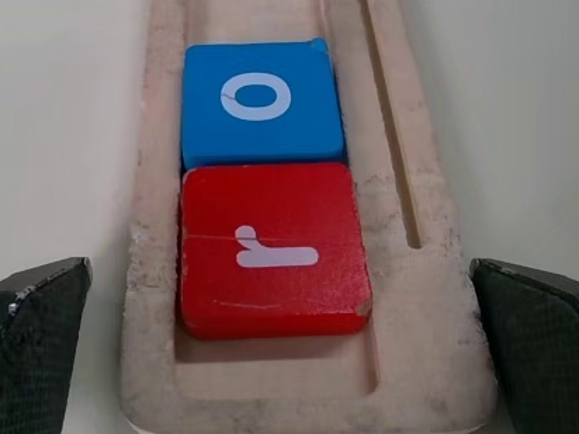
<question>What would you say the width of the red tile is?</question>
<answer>2.9 centimetres</answer>
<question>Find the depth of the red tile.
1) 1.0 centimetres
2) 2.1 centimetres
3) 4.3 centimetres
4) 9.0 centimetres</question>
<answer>4) 9.0 centimetres</answer>
